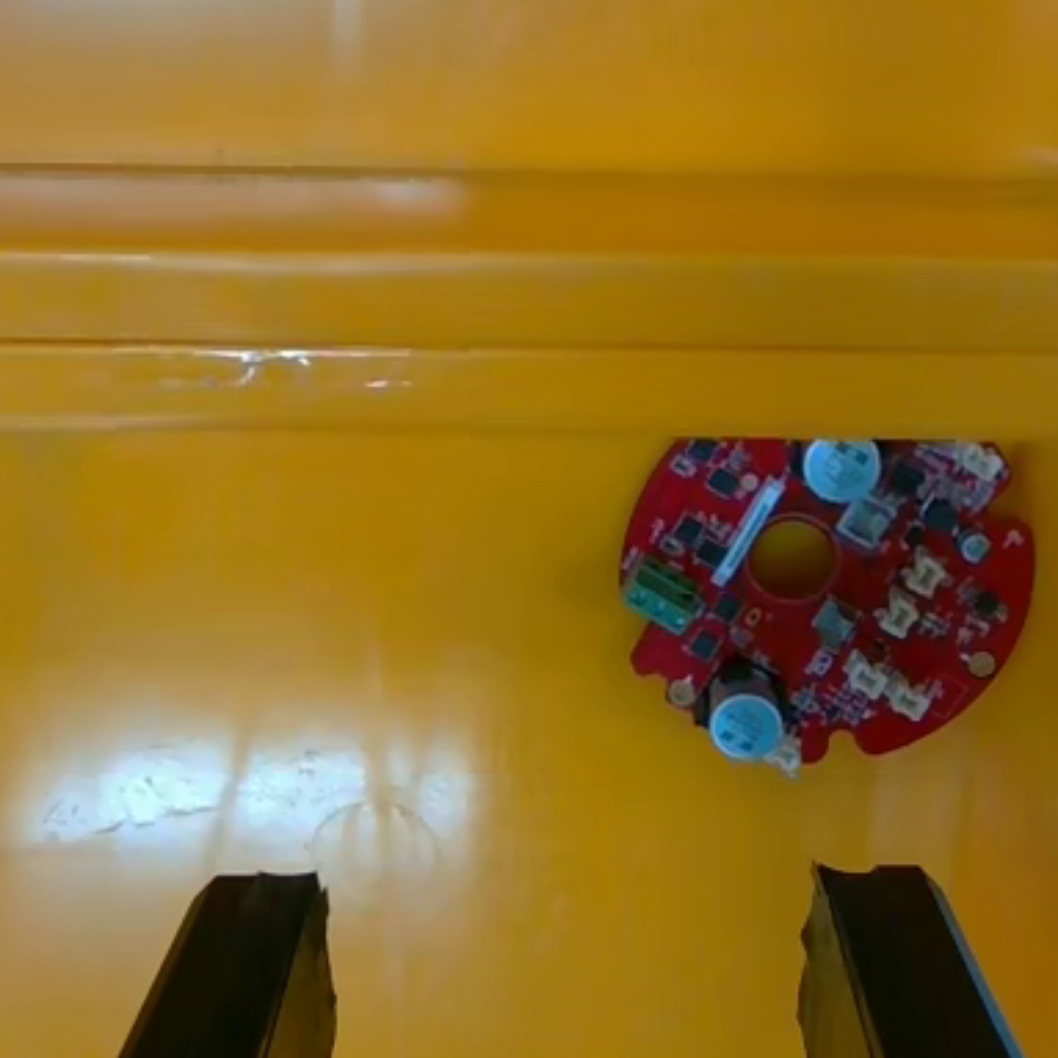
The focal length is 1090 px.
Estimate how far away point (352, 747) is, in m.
0.267
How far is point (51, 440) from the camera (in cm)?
24.2
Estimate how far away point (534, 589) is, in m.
0.255
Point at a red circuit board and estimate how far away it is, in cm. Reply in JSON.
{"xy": [935, 534], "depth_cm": 24.1}
